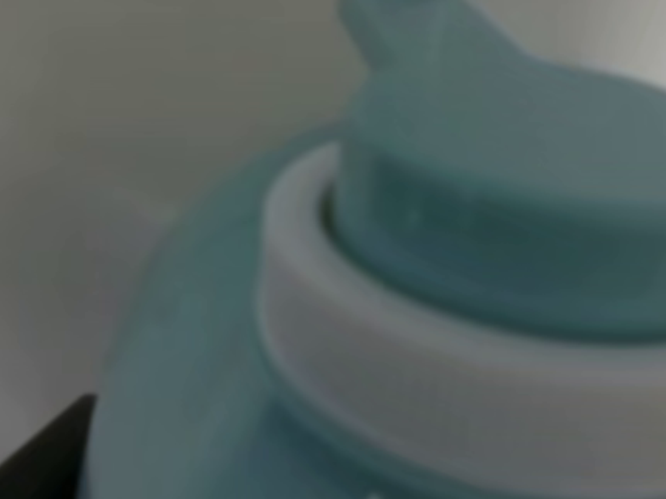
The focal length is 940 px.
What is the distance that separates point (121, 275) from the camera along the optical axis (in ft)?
0.548

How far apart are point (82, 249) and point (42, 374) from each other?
1.10 inches

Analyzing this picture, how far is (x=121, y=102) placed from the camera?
0.505 feet

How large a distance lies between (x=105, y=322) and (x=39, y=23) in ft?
0.174

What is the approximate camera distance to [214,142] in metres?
0.155

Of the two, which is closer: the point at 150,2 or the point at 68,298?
the point at 150,2

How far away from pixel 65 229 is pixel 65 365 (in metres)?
0.028

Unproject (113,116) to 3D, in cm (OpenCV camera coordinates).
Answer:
(-3.5, -2.2, 15.5)

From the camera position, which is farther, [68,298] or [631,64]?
[68,298]

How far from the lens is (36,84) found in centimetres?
15.5

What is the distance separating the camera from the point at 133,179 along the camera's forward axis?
0.159 metres

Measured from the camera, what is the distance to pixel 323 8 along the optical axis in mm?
143

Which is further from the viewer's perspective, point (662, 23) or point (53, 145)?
point (53, 145)

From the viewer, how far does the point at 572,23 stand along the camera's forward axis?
13.9cm

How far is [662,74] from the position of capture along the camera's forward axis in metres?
0.140

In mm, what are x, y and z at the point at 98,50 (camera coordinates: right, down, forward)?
(-37, -32, 151)

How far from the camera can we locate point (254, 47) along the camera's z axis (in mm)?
147

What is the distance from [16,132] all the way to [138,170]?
0.068 feet

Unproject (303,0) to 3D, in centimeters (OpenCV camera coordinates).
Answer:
(-0.4, -3.8, 14.3)
